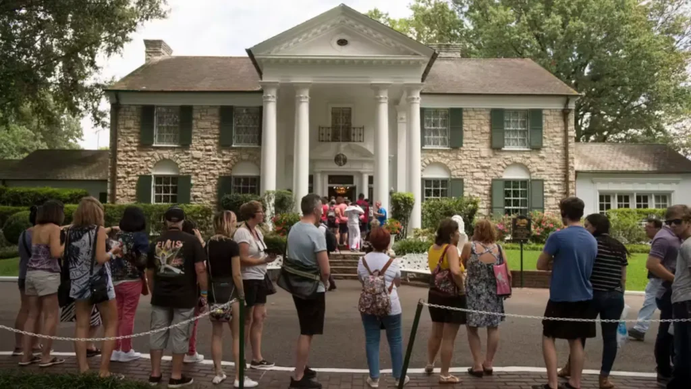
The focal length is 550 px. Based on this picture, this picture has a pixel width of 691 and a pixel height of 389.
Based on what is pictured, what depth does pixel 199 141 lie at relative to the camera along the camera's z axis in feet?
74.1

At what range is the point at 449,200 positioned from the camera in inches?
773

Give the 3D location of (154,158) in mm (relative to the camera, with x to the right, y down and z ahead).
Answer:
(-7811, -1474, 22547)

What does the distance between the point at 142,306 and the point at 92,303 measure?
464 centimetres

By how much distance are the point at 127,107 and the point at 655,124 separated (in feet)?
91.7

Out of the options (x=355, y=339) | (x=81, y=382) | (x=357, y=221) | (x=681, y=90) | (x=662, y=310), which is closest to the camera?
(x=81, y=382)

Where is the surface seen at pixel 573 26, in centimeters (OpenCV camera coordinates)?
(1210, -888, 2925)

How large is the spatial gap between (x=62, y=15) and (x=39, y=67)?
15.5 feet

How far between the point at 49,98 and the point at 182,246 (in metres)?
28.0

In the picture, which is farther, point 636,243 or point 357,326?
point 636,243

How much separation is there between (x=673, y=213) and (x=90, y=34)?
21347mm

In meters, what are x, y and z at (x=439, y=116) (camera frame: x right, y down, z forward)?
(3.88, -3.21, 22.77)

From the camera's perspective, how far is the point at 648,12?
31.9 meters

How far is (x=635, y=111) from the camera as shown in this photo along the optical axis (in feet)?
103

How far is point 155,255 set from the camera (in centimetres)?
528

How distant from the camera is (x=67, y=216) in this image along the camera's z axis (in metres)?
20.3

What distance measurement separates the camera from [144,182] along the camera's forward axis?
22375mm

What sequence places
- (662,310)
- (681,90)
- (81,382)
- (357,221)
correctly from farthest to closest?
(681,90)
(357,221)
(662,310)
(81,382)

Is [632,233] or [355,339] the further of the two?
[632,233]

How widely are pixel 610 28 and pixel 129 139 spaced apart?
24539mm

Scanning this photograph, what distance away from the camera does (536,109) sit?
22500 mm

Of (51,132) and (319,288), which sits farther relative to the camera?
(51,132)

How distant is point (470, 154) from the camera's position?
2258 cm
